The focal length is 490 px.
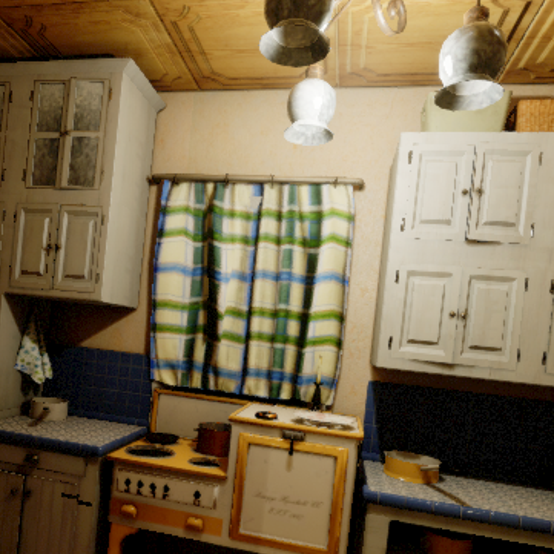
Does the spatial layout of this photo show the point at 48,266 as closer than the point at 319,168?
Yes

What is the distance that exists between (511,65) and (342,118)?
849 millimetres

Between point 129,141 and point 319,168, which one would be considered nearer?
point 129,141

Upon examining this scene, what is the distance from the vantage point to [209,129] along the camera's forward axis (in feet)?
10.3

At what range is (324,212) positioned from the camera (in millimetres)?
2872

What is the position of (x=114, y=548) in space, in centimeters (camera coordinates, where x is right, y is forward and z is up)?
(-82, 224, -137)

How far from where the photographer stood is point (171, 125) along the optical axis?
319cm

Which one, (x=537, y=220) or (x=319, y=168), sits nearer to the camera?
(x=537, y=220)

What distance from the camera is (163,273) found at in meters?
2.97

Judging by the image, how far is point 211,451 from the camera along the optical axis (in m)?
2.54

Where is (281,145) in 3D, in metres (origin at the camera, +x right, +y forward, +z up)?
(0.01, 3.08, 0.76)

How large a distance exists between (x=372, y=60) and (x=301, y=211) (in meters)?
0.83

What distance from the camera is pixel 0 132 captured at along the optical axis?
2.77m

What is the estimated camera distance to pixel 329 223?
2834mm

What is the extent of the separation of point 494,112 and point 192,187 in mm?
1614

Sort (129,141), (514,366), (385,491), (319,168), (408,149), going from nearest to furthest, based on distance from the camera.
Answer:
(385,491)
(514,366)
(408,149)
(129,141)
(319,168)

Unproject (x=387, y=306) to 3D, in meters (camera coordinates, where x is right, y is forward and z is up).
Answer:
(0.51, 2.40, -0.15)

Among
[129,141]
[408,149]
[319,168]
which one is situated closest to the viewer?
[408,149]

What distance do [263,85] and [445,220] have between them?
140cm

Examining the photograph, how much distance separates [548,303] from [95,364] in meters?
2.48

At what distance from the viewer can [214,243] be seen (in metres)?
2.91

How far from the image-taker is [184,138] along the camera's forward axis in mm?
3163

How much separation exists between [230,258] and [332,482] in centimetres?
137
